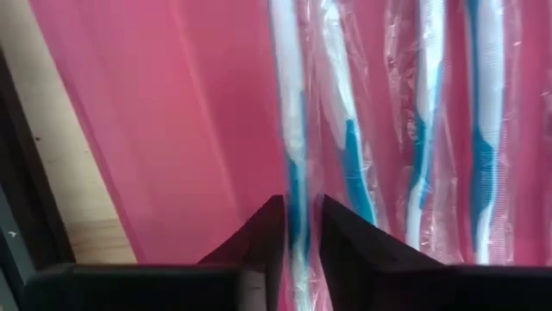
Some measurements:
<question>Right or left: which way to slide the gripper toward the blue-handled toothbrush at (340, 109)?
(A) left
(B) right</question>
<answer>B</answer>
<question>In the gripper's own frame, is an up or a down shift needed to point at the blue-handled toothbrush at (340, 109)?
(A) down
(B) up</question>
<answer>B</answer>
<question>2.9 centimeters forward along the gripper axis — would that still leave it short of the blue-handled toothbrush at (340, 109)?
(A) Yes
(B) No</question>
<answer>B</answer>
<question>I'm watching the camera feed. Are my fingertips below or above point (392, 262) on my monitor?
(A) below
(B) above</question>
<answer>B</answer>
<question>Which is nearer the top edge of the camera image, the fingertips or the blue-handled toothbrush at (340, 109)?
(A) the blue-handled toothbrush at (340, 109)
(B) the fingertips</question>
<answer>A</answer>
